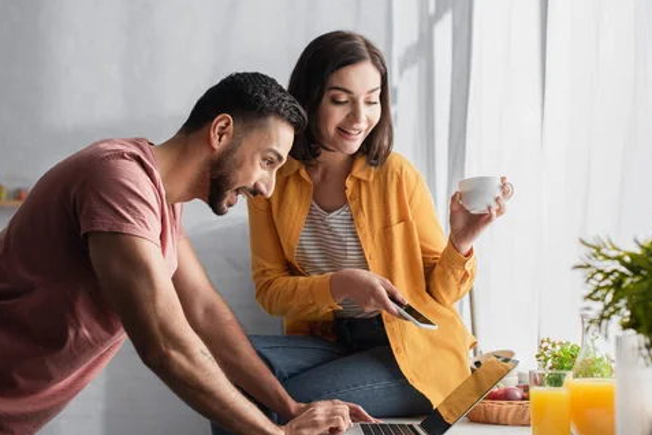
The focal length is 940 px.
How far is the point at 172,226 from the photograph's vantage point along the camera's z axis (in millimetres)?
1803

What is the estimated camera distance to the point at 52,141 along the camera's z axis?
382 centimetres

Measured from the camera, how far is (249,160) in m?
1.80

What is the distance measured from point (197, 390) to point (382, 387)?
799mm

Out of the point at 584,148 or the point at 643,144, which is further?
the point at 584,148

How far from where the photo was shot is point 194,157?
1.82m

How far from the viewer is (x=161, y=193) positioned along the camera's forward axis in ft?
5.39

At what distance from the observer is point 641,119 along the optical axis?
1.67 metres

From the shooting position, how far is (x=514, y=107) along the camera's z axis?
2667 millimetres

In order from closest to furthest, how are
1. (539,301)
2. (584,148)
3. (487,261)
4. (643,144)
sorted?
(643,144) < (584,148) < (539,301) < (487,261)

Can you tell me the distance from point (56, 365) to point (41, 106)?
2.36 metres

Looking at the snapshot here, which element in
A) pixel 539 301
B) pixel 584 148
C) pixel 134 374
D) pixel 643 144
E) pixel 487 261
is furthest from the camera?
pixel 134 374

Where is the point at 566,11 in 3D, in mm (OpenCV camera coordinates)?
(573, -490, 2271)

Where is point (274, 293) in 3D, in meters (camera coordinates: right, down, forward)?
(-0.14, 0.20, 2.45)

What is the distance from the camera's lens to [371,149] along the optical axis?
2537mm

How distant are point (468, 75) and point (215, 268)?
1.32 meters

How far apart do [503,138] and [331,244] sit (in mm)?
602

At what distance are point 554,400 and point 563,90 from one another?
1057 mm

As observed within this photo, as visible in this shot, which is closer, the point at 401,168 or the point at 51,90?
the point at 401,168

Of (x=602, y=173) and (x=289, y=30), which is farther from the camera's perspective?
(x=289, y=30)

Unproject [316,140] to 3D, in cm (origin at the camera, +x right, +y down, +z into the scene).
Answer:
(-3, -21, 253)

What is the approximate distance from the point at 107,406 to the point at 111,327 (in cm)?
218

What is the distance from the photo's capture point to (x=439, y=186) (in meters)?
3.40
